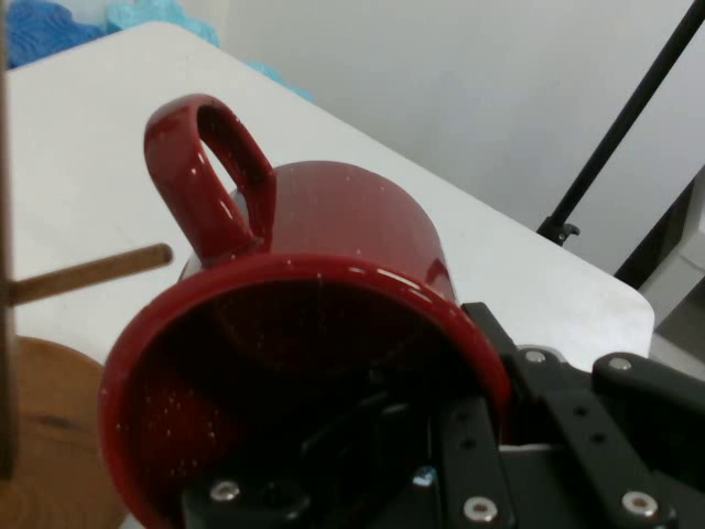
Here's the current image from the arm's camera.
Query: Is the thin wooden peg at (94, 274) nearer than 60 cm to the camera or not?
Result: Yes
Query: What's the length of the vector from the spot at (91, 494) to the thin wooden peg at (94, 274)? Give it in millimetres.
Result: 144 mm
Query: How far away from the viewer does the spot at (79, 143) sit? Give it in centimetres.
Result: 54.0 cm
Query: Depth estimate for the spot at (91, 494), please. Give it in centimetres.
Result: 33.7 cm
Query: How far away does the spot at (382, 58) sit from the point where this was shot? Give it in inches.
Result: 42.2 in
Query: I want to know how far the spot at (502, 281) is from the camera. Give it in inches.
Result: 23.0 in
